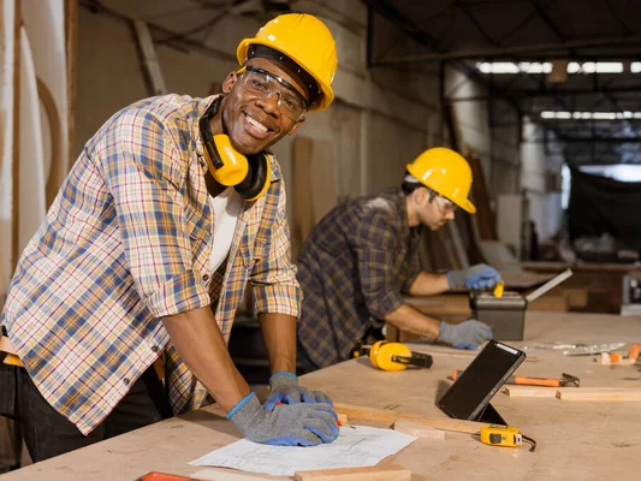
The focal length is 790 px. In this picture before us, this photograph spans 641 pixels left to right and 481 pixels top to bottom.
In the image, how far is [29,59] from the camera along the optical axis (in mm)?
3723

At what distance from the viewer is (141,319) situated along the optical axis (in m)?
1.90

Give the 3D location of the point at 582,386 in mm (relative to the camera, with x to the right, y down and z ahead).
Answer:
(769, 429, 2332)

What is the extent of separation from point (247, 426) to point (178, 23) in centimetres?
512

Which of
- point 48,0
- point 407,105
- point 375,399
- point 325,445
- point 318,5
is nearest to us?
point 325,445

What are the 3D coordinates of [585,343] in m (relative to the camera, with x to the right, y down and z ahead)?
(1.08, 0.42, 3.23)

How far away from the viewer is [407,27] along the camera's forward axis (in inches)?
442

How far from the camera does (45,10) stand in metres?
3.89

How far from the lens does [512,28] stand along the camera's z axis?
37.4 feet

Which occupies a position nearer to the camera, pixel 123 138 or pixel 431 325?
pixel 123 138

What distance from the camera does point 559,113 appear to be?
2058 cm

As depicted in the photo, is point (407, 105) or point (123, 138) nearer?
point (123, 138)

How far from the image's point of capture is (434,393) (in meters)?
2.29

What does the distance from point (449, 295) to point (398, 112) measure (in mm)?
5668

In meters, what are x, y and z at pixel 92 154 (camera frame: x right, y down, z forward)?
(-0.51, -0.19, 1.78)

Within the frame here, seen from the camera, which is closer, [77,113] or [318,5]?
[77,113]

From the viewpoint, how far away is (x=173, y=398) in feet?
7.02

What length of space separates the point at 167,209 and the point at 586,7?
994 centimetres

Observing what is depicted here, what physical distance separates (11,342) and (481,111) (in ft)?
49.6

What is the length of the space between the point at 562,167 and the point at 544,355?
2494cm

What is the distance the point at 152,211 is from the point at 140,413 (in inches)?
26.1

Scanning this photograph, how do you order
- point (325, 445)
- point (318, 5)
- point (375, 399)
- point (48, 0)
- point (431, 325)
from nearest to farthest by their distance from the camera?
point (325, 445) → point (375, 399) → point (431, 325) → point (48, 0) → point (318, 5)

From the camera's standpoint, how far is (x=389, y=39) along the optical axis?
35.2 feet
